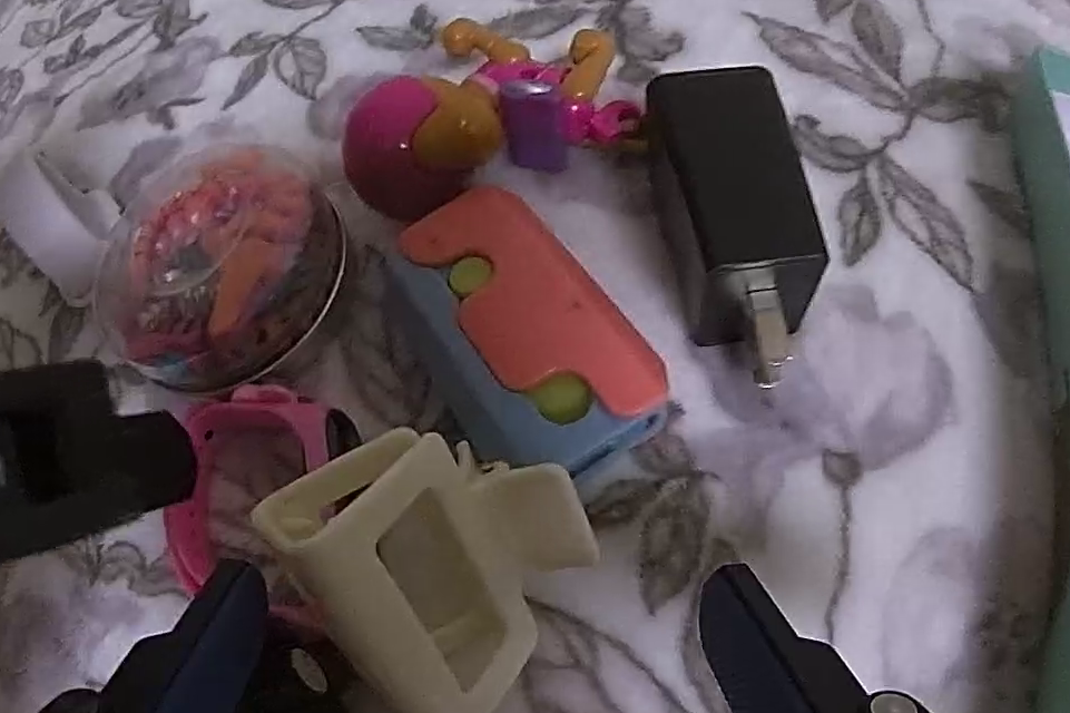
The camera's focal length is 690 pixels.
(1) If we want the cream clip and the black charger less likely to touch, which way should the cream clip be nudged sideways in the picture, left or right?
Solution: left
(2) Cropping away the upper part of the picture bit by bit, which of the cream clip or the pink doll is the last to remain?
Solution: the cream clip
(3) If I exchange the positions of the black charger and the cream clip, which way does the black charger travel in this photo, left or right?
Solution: left
